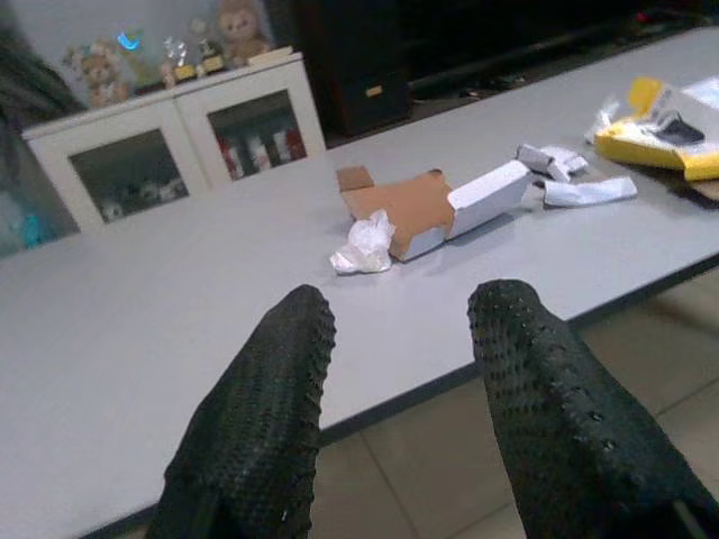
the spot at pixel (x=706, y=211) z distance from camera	0.412 meters.
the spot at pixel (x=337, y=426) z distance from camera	0.300 meters.
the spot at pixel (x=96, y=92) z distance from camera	1.327 meters.
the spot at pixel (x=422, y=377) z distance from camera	0.316 meters.
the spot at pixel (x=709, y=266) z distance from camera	0.363 meters.
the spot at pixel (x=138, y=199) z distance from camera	1.250 meters.
